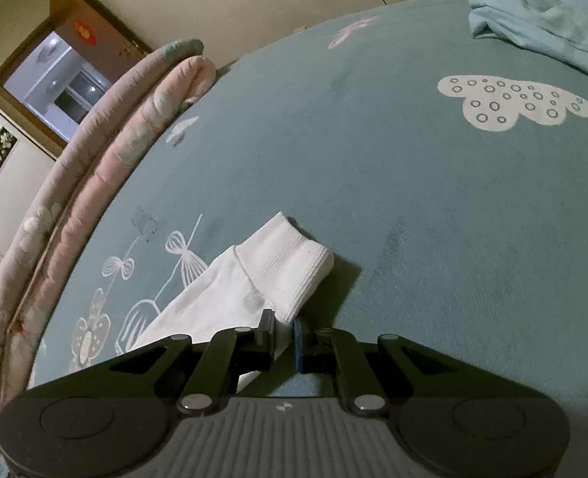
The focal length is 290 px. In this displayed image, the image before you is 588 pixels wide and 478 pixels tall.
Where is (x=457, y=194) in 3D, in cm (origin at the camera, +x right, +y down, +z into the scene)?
(9.3, -2.6, 14.7)

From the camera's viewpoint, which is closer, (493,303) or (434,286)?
(493,303)

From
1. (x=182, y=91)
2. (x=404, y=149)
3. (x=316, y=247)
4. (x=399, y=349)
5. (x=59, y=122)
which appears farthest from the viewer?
(x=59, y=122)

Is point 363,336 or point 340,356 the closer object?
point 340,356

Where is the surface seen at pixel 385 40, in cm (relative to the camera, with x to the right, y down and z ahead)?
(11.7, -25.3, 29.7)

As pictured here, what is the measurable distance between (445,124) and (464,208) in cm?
7.5

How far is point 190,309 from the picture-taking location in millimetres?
192

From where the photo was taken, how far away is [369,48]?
30.4 centimetres

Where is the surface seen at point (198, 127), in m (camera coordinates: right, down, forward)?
(-0.175, -0.208, 0.494)

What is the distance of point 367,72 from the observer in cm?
27.2

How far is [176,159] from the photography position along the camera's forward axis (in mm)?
458

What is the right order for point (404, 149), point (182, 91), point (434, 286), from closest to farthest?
point (434, 286) → point (404, 149) → point (182, 91)

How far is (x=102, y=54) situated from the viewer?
171.6cm

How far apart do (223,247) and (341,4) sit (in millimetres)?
1127

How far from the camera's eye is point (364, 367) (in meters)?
0.071

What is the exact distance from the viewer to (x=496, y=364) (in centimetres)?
9.4

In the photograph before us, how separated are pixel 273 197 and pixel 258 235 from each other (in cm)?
5.5

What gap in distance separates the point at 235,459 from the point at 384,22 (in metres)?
0.496

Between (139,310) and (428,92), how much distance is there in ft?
1.132

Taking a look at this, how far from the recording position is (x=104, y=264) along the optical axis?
42.6 centimetres

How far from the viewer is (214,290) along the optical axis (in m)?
0.189

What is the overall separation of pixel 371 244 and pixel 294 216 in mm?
67

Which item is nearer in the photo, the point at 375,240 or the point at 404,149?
the point at 375,240
